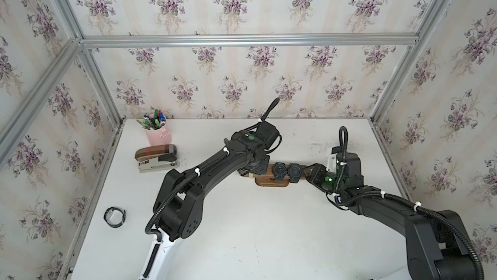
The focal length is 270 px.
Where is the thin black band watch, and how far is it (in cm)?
(108, 213), 89.9 cm
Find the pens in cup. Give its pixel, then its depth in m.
(155, 122), 1.034 m
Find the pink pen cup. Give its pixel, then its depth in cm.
(161, 136), 104.9 cm
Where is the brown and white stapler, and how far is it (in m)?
(158, 157), 1.022 m
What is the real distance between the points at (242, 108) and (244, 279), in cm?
69.7
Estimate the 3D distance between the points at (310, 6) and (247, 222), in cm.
75.2
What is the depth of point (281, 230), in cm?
90.0
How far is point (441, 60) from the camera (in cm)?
89.5
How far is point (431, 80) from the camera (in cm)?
94.3
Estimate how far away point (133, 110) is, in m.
1.21
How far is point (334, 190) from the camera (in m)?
0.78
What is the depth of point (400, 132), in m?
1.10
